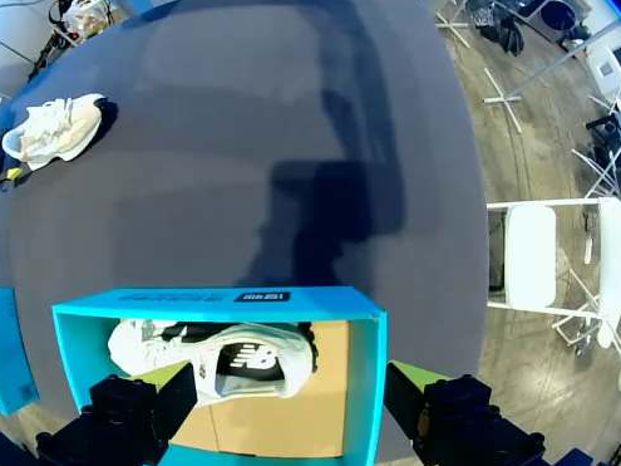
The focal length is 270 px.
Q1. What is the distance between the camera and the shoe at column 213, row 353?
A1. Approximately 23.3cm

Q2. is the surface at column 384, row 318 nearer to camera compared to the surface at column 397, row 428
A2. Yes

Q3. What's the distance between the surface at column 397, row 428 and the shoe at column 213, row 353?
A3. Approximately 33.3cm

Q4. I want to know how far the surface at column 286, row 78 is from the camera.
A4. Approximately 36.4cm

